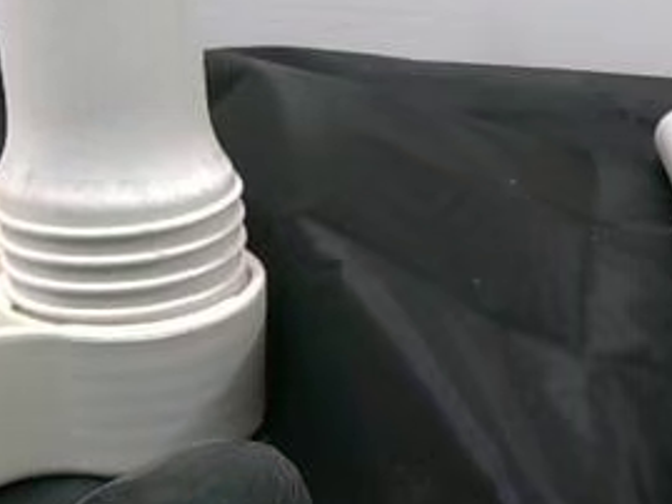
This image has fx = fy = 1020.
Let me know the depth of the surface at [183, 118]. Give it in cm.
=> 20.5cm
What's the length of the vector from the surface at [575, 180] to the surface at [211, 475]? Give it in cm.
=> 30.9cm
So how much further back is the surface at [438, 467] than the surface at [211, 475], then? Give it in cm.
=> 11.6cm
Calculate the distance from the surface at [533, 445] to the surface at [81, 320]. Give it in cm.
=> 9.3cm
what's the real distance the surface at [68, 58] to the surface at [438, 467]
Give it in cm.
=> 10.2cm
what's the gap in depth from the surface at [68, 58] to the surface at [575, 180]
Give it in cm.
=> 18.2cm
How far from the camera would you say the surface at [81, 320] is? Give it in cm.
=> 20.4cm
